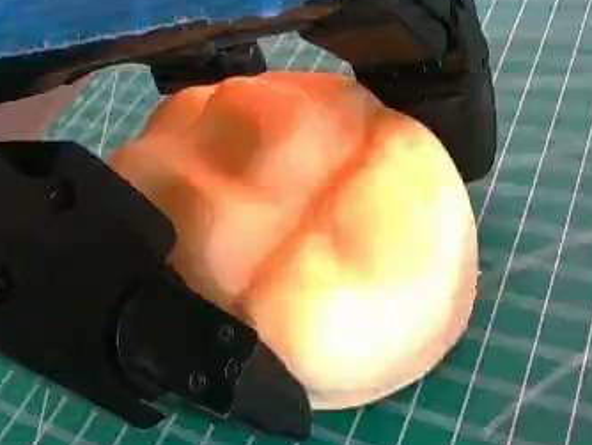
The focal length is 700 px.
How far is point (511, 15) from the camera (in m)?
0.221
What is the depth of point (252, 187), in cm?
12.5
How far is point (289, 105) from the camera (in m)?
0.128
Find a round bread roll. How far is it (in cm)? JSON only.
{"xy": [318, 208], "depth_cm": 12.6}
